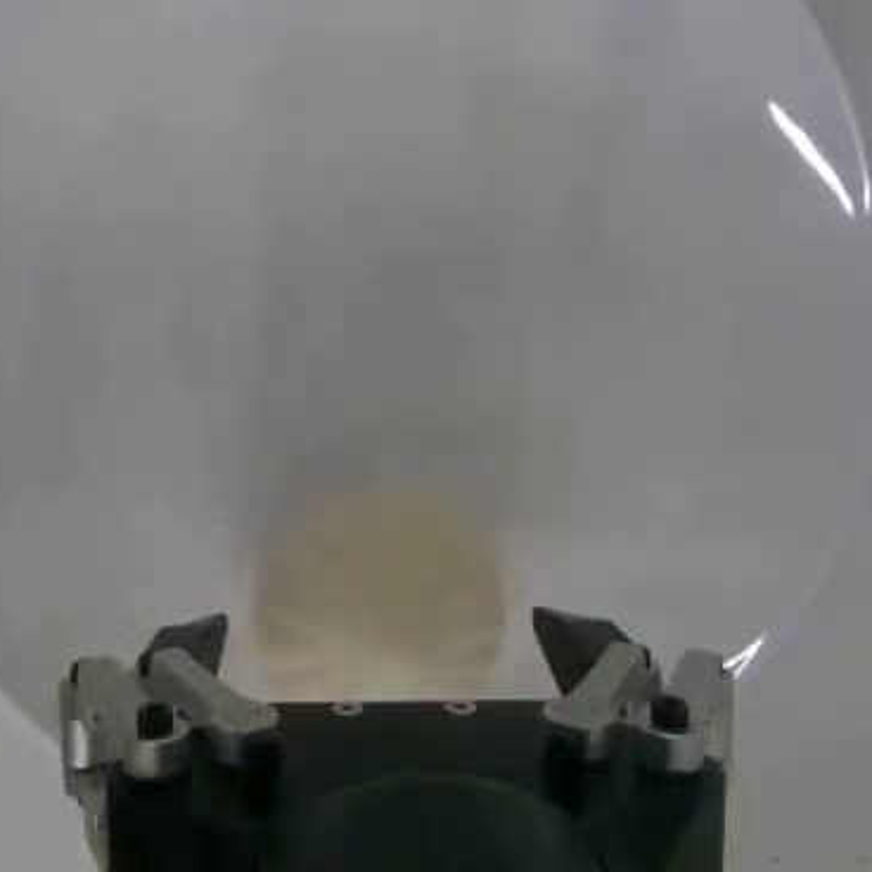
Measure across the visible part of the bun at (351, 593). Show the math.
True span ~ 8.4 cm
Opposite edges: (253, 597), (502, 587)
Span in the image = sqrt((502 - 253)**2 + (597 - 587)**2) = 249 px
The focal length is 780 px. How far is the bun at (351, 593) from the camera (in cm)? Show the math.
Depth = focal length * true span / span in the image = 780 * 8.4 / 249 = 26.3 cm
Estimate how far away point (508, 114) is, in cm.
24.4
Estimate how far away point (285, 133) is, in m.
0.23
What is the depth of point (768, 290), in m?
0.27
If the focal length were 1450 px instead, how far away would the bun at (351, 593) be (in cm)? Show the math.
Depth = focal length * true span / span in the image = 1450 * 8.4 / 249 = 48.9 cm
